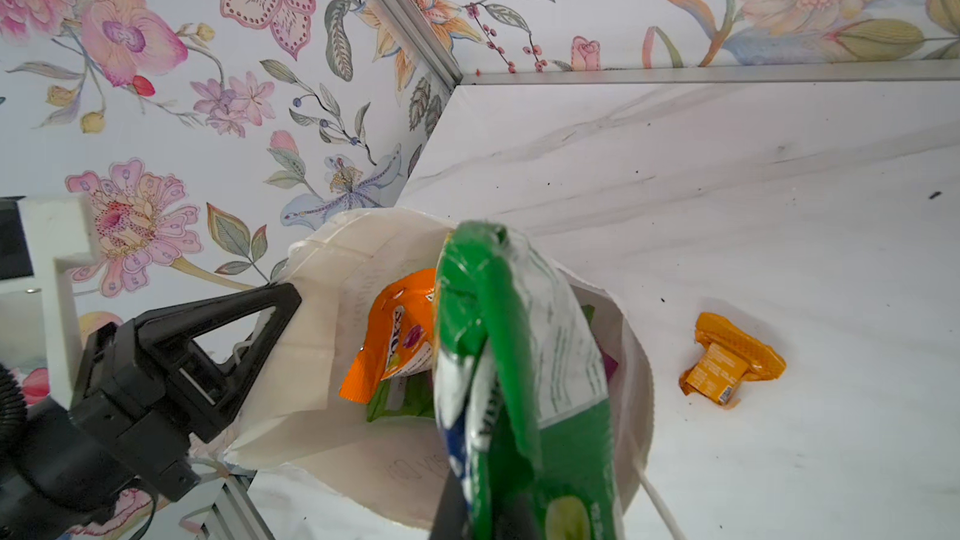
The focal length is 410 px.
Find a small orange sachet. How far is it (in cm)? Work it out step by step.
Location: (738, 359)
Edges: (723, 405), (744, 333)
Size in pixels = √((744 - 723)² + (405 - 333)²) = 75 px
Real size ≈ 5.9 cm
Distance from the camera = focal length × real size / size in pixels = 410 × 5.9 / 75 = 32.3 cm
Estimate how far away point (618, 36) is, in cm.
52.5
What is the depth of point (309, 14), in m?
0.57
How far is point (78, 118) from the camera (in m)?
0.43
